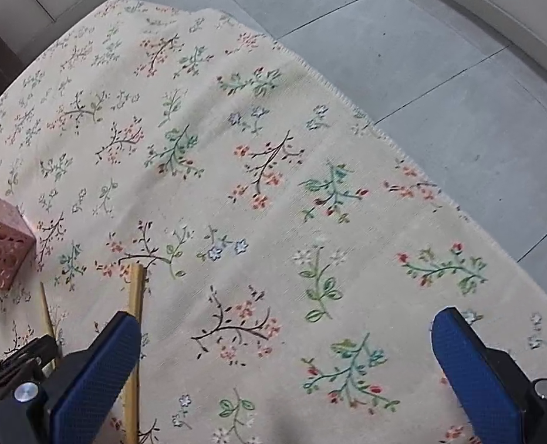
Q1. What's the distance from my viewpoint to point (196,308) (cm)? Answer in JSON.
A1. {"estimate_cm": 22.3}

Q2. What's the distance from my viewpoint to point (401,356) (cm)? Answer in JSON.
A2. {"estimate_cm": 17.8}

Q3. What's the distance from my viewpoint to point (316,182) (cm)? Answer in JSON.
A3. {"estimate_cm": 23.0}

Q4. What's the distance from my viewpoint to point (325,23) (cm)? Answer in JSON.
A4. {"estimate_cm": 65.8}

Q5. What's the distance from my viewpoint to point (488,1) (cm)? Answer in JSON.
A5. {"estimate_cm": 46.6}

